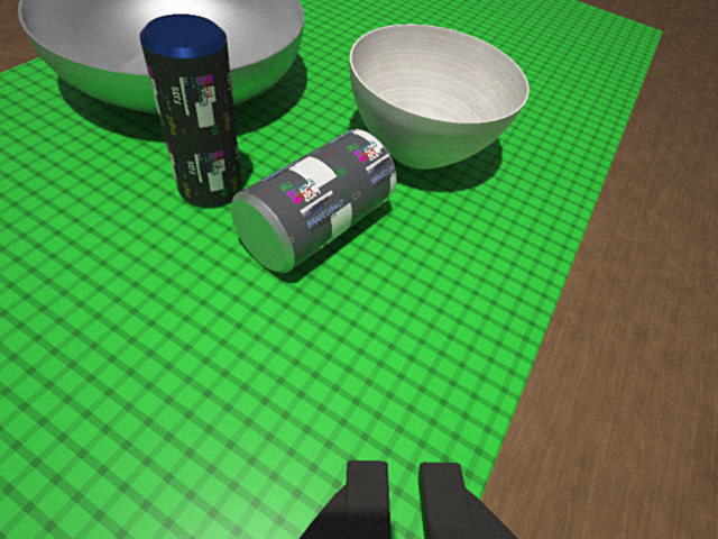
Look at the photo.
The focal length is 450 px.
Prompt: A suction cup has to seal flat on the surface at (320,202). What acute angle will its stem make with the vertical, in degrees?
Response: 41°.

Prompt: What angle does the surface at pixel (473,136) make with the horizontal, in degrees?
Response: 79°.

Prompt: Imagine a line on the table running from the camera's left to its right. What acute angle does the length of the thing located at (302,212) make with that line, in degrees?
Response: 48°.

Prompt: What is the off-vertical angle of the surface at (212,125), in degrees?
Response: 0°.

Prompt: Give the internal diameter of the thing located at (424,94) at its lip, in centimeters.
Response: 15 centimeters.

